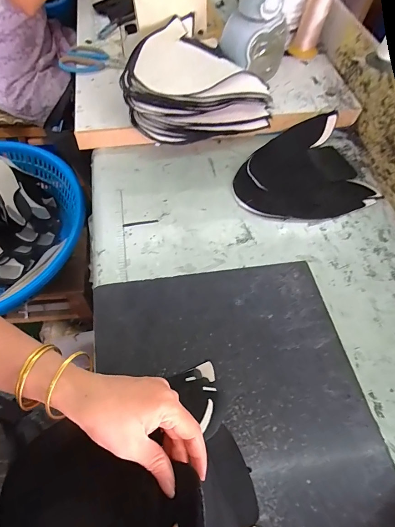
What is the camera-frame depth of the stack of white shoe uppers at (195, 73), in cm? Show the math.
Edges: (120, 86), (268, 86)
Physical size across the line of sight ≈ 26.3 cm
Size in pixels = 268 - 120 = 148 px
Focal length ≈ 300 px
Distance = focal length · physical size / size in pixels = 300 · 26.3 / 148 = 53.3 cm
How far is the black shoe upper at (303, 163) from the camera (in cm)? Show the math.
Edges: (244, 209), (343, 155)
Physical size across the line of sight ≈ 19.8 cm
Size in pixels = √((343 - 244)² + (209 - 155)²) = 113 px
Distance = focal length · physical size / size in pixels = 300 · 19.8 / 113 = 52.6 cm
